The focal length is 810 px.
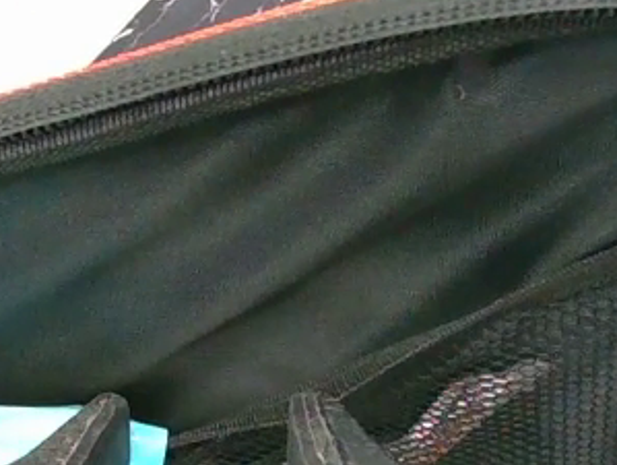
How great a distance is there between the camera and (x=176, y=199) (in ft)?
0.462

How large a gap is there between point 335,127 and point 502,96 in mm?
27

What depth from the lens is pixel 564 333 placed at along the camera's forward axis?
0.558 ft

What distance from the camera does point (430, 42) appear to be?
0.119 metres

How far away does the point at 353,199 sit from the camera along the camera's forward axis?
0.145 metres

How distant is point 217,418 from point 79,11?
0.559 meters

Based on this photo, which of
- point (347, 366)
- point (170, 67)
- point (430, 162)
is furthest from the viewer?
point (347, 366)

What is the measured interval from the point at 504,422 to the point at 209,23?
0.493 metres

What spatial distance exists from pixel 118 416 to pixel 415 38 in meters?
0.076

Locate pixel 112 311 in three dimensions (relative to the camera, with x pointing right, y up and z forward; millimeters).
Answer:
(-38, -15, 154)

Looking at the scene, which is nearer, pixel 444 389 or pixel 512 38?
pixel 512 38

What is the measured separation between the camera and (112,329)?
157mm

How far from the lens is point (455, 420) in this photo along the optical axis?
188 mm

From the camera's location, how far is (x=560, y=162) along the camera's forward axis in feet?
0.471

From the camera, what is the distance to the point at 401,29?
0.117 m

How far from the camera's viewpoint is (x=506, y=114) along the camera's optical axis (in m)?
0.136

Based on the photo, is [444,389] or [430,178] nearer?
[430,178]

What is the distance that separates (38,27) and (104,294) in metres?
0.554

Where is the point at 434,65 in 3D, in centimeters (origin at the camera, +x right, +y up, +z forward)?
(1.9, 2.6, 13.1)

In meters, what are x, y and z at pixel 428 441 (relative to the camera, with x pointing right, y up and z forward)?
(0.029, -0.050, 0.193)

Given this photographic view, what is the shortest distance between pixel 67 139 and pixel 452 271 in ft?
0.254

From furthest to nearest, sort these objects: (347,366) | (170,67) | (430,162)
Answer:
1. (347,366)
2. (430,162)
3. (170,67)

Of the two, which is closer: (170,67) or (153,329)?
(170,67)
